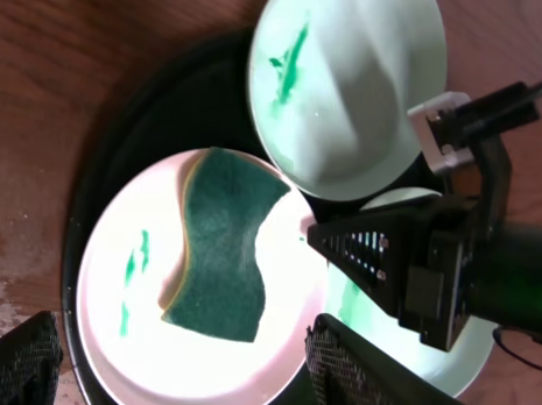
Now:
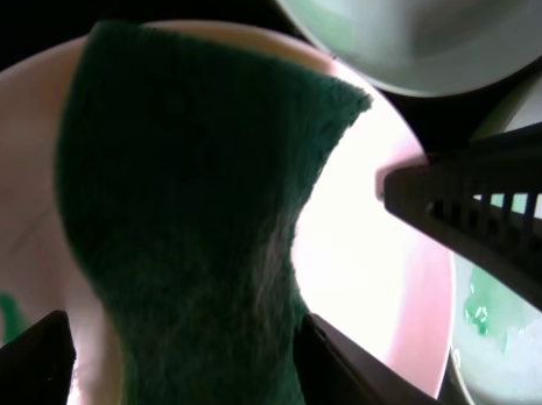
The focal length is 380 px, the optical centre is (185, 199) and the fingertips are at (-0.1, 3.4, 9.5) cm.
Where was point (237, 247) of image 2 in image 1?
[238, 226]
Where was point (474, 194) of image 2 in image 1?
[337, 236]
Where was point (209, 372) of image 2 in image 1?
[222, 264]
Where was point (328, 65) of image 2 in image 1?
[279, 175]
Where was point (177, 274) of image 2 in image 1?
[220, 227]
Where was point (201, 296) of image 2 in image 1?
[226, 236]
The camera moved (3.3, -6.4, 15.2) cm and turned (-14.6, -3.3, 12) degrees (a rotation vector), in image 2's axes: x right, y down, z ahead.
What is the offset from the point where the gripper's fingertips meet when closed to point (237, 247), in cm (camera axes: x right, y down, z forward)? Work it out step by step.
In image 1: (238, 226)
Lens distortion: small
Without the rotation = (238, 226) rotated by (14.6, 3.3, -12) degrees = (256, 114)
Disparity in y = 114 - 247 = -133 px
Pixels from centre = 114 - 199 = -85 px
Depth = (focal length * move down - pixels from centre * move ahead) / disparity = (380 * (-6.4) - (-85) * 15.2) / (-133) = (-2432 - (-1292)) / (-133) = -1140 / (-133) = 8.6 cm
Right of the camera = (x - centre x) * depth / focal length = (237 - 185) * 8.6 / 380 = 1.2 cm
Down from the camera = (y - centre y) * depth / focal length = (247 - 199) * 8.6 / 380 = 1.1 cm
Offset = (right, down, depth) - fingertips = (1.2, 1.1, 8.6) - (-0.1, 3.4, 9.5) = (1.3, -2.3, -0.9) cm
If I closed now, would that point be between the fingertips? no
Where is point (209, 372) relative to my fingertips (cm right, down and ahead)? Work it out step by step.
In image 1: (222, 264)
Lens distortion: small
Without the rotation = (222, 264) rotated by (14.6, 3.3, -12) degrees = (246, 156)
Disparity in y = 156 - 372 = -216 px
Pixels from centre = 156 - 199 = -43 px
Depth = (focal length * move down - pixels from centre * move ahead) / disparity = (380 * (-6.4) - (-43) * 15.2) / (-216) = (-2432 - (-653.6)) / (-216) = -1778.4 / (-216) = 8.2 cm
Right of the camera = (x - centre x) * depth / focal length = (209 - 185) * 8.2 / 380 = 0.5 cm
Down from the camera = (y - centre y) * depth / focal length = (372 - 199) * 8.2 / 380 = 3.7 cm
Offset = (right, down, depth) - fingertips = (0.5, 3.7, 8.2) - (-0.1, 3.4, 9.5) = (0.6, 0.3, -1.3) cm
If I closed now, would that point be between the fingertips? yes
